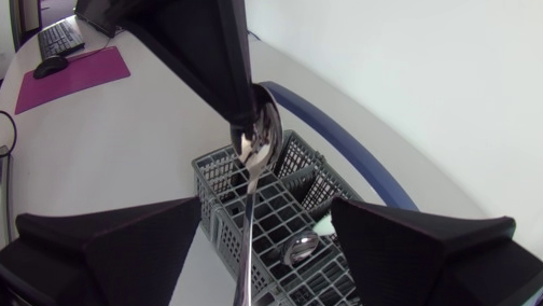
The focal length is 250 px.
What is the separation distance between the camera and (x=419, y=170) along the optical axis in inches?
21.63

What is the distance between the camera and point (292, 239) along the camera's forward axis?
18.9cm

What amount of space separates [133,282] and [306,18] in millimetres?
860

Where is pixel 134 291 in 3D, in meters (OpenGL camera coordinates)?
(-0.043, -0.045, -0.060)

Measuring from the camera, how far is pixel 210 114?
0.506 metres

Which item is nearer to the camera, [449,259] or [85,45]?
[449,259]

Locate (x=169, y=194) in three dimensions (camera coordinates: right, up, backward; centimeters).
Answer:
(-15.5, -6.5, -34.9)

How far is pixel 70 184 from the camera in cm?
29.8

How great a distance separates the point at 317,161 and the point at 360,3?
22.19 inches

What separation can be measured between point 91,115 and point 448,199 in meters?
0.857

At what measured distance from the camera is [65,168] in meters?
0.312

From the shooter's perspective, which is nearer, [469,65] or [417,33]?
[469,65]

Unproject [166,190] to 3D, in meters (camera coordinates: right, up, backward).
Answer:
(-0.162, -0.059, -0.352)

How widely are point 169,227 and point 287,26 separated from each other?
0.883 meters

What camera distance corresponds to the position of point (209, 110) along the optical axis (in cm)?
51.5

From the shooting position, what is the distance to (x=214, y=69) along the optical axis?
0.435 ft

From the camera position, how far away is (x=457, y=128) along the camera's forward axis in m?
0.518

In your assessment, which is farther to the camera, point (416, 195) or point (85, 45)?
point (85, 45)

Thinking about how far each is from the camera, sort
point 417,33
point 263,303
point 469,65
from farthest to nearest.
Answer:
point 417,33, point 469,65, point 263,303

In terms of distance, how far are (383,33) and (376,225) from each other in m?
0.680

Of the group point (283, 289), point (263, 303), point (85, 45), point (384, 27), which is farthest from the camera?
point (85, 45)

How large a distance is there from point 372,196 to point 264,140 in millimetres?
367

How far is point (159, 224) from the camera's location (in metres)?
0.077
